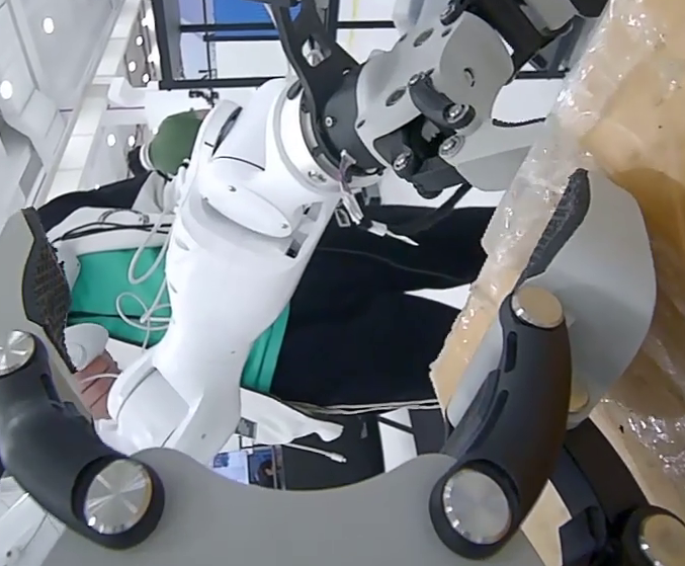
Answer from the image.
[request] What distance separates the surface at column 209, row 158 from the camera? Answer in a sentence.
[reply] Relative to the camera, the surface at column 209, row 158 sits at a depth of 12.6 inches.
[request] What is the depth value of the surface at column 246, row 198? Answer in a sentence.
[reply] Measured from the camera, the surface at column 246, row 198 is 12.4 inches away.
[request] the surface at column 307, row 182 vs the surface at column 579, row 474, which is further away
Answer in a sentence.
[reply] Checking the surface at column 307, row 182 against the surface at column 579, row 474, the farther from the camera turns out to be the surface at column 307, row 182.
